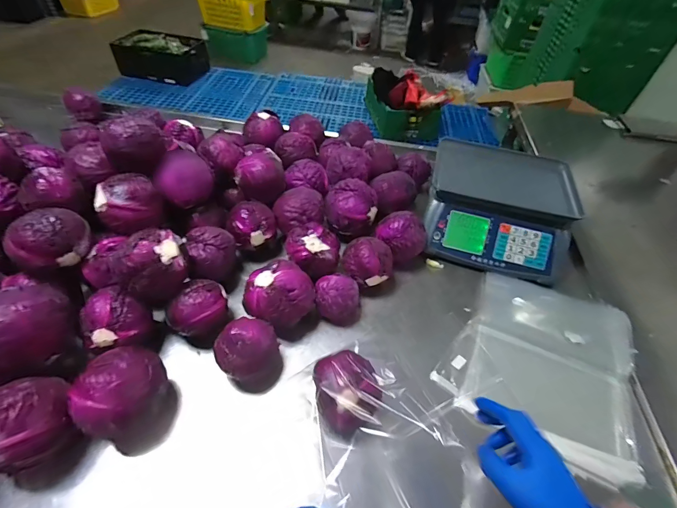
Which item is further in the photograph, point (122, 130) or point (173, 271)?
point (122, 130)

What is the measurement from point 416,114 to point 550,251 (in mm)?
1885

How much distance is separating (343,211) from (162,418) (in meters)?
0.513

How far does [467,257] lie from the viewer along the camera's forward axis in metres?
0.797

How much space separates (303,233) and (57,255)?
41.8 centimetres

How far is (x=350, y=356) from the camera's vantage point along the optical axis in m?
0.533

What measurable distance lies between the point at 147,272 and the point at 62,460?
0.933 ft

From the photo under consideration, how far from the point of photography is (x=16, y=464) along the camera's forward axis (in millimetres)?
435

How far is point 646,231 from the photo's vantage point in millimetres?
1360

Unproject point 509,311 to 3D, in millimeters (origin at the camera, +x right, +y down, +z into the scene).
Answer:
(360, 122, 718)

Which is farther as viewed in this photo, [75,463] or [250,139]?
[250,139]

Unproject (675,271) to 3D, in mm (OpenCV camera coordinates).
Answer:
(1314, 70, 1329)

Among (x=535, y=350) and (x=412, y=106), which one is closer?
(x=535, y=350)

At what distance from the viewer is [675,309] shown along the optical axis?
1.390 m

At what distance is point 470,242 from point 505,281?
0.116 metres

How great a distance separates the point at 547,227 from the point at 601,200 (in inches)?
41.01

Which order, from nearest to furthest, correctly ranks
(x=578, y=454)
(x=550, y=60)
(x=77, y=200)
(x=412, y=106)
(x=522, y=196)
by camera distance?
(x=578, y=454)
(x=77, y=200)
(x=522, y=196)
(x=550, y=60)
(x=412, y=106)

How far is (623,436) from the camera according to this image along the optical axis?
57.4 cm

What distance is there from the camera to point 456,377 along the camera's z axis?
2.021 ft

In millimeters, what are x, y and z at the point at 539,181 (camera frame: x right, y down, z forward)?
(527, -190, 892)

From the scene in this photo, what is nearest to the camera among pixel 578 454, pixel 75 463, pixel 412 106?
pixel 75 463

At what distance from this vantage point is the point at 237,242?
744 millimetres

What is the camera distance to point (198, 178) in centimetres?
69.8
